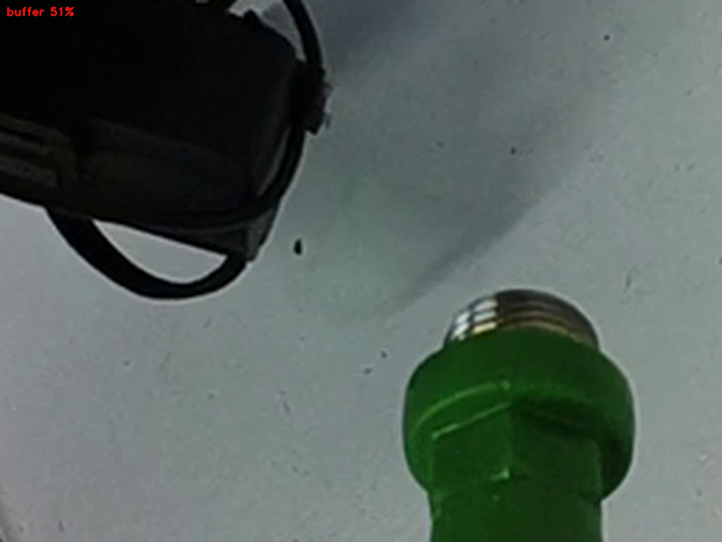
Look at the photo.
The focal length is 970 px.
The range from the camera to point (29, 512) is 39 centimetres.
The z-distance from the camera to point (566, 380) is 10 centimetres.
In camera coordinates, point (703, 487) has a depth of 26 centimetres.
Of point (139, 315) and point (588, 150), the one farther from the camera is point (139, 315).
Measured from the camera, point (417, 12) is 39 centimetres away.
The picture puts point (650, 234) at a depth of 30 centimetres.
